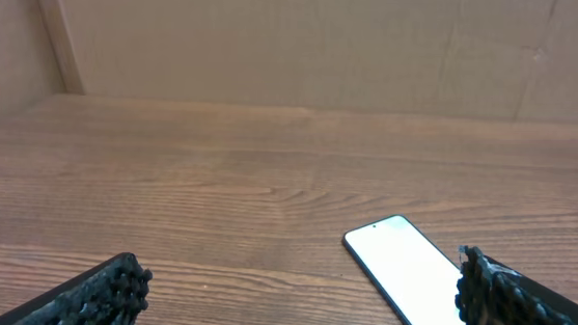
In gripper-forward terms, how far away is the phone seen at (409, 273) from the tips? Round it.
15 cm.

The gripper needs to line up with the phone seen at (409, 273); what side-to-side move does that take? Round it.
9 cm right.

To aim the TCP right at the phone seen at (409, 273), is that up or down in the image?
Down.

